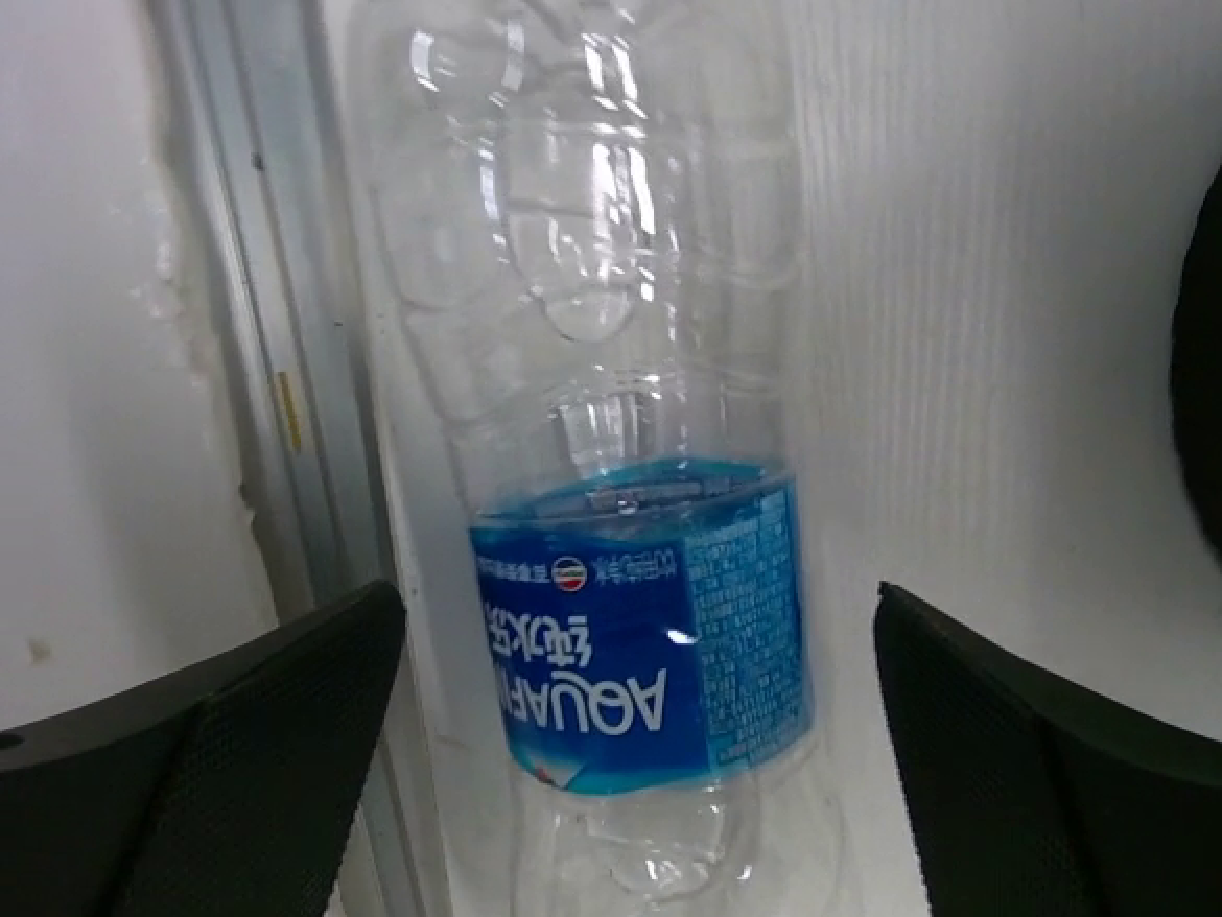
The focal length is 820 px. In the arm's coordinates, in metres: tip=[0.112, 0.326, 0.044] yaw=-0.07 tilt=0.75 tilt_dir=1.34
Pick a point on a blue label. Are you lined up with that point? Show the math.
Blue label: pixel (638, 669)
Spot straight below the gripper: (634, 604)
Error right in the image ≈ -0.003 m
Error up in the image ≈ -0.001 m
Image right, in the arm's axes = (cos(yaw), sin(yaw)) = (cos(-0.07), sin(-0.07)) = (0.998, -0.070)
Image up, in the arm's axes = (-sin(yaw), cos(yaw)) = (0.070, 0.998)
Move = error right × image right + error up × image up = -0.003 × (0.998, -0.070) + (-0.001) × (0.070, 0.998) = (-0.003, -0.001) m
Target = tip + move = (0.112, 0.326) + (-0.003, -0.001) = (0.109, 0.325) m
Distance to move = √((-0.003)² + (-0.001)²) = 0.003 m
Lined up (within 0.02 m)? 0.003 < 0.02, so yes
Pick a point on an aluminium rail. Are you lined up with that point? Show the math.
Aluminium rail: pixel (274, 418)
Spot straight below the gripper: (634, 604)
Error right in the image ≈ -0.069 m
Error up in the image ≈ 0.032 m
Image right, in the arm's axes = (cos(yaw), sin(yaw)) = (cos(-0.07), sin(-0.07)) = (0.998, -0.070)
Image up, in the arm's axes = (-sin(yaw), cos(yaw)) = (0.070, 0.998)
Move = error right × image right + error up × image up = -0.069 × (0.998, -0.070) + 0.032 × (0.070, 0.998) = (-0.067, 0.037) m
Target = tip + move = (0.112, 0.326) + (-0.067, 0.037) = (0.045, 0.363) m
Distance to move = √((-0.067)² + 0.037²) = 0.077 m
Lined up (within 0.02 m)? 0.077 ≥ 0.02, so no
